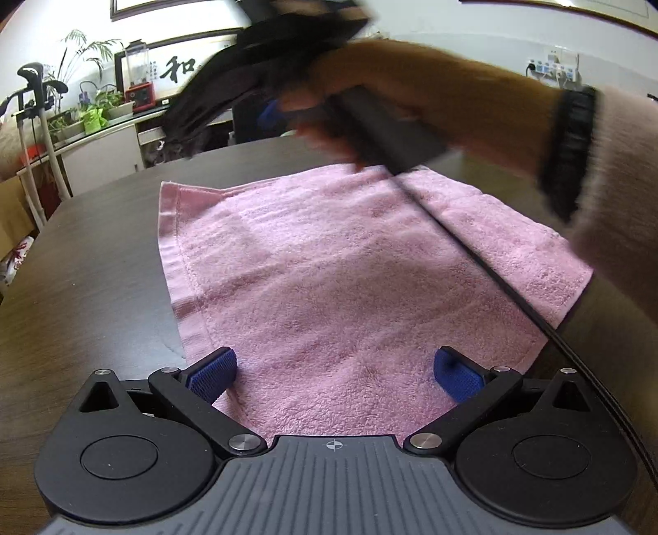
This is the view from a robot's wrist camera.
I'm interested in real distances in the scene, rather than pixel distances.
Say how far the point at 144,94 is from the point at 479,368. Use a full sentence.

The point at 144,94 and the point at 479,368 sit about 1878 millimetres from each other.

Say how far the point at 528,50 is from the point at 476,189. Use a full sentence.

The point at 528,50 and the point at 476,189 sit about 1361 millimetres from each other.

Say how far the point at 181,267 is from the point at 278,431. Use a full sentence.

The point at 181,267 and the point at 278,431 sit about 157 millimetres from each other.

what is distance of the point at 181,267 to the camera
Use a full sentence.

The distance from the camera to the point at 181,267 is 221 millimetres.

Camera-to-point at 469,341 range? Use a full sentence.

By my estimate, the point at 469,341 is 164 millimetres from the camera.

